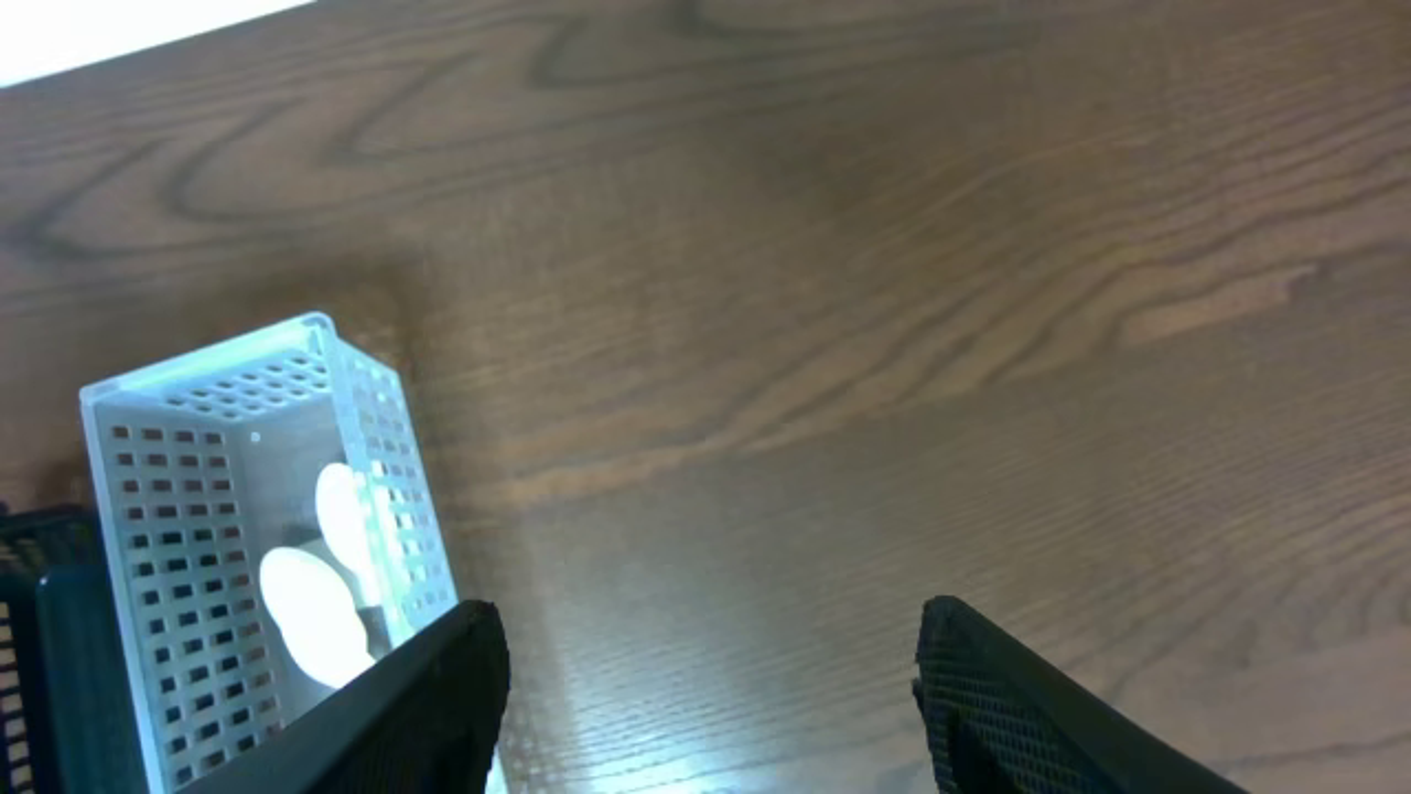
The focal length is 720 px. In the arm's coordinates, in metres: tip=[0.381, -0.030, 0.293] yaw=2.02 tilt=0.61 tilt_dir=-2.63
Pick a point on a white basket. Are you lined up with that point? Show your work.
White basket: pixel (217, 428)
Going straight down, the gripper lands at: (725, 555)
Offset right in the picture ≈ -0.287 m
Offset up in the picture ≈ 0.066 m
Picture right, in the arm's axes = (cos(yaw), sin(yaw)) = (cos(2.02), sin(2.02)) = (-0.434, 0.901)
Picture up, in the arm's axes = (-sin(yaw), cos(yaw)) = (-0.901, -0.434)
Move = offset right × picture right + offset up × picture up = -0.287 × (-0.434, 0.901) + 0.066 × (-0.901, -0.434) = (0.065, -0.287) m
New position = tip + move = (0.381, -0.030) + (0.065, -0.287) = (0.446, -0.317) m
Length of the move = √(0.065² + (-0.287)²) = 0.294 m
Lined up (within 0.02 m)? 0.294 ≥ 0.02, so no
